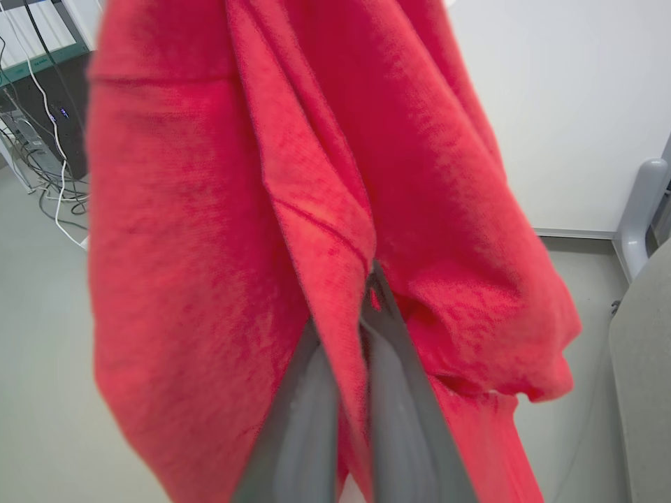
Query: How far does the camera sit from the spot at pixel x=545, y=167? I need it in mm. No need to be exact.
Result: 588mm.
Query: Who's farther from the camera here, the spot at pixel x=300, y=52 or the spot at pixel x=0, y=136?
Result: The spot at pixel x=0, y=136.
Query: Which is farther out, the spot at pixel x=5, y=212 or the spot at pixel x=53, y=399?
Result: The spot at pixel x=5, y=212.
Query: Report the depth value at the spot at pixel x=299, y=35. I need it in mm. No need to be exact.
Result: 74mm.
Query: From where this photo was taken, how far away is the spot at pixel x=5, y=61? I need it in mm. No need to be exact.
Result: 1340mm.
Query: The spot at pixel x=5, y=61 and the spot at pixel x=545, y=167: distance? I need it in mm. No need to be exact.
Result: 1947mm.
